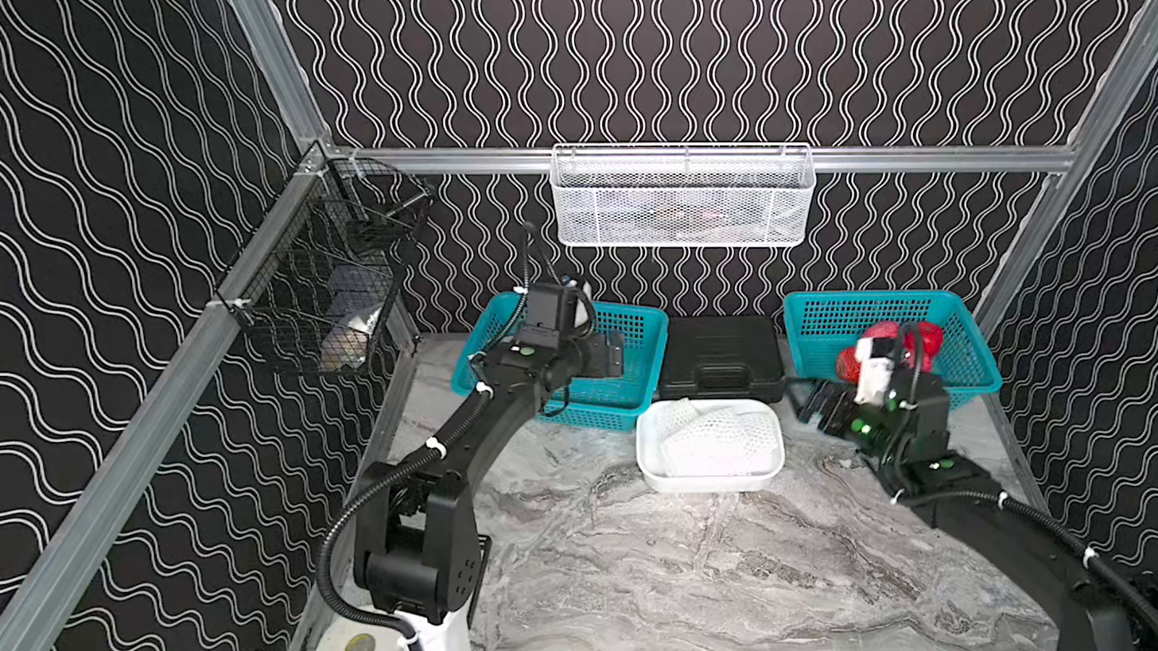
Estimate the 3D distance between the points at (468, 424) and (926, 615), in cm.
71.7
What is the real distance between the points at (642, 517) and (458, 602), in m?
0.46
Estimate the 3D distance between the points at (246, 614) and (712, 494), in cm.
68.3
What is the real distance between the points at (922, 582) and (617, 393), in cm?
60.7
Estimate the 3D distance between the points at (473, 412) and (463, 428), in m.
0.03
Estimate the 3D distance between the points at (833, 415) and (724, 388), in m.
0.33
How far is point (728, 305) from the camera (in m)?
1.22
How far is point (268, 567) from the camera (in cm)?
83.3
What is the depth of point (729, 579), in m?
0.91
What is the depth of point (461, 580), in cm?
52.9
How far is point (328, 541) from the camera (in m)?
0.45
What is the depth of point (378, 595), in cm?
51.7
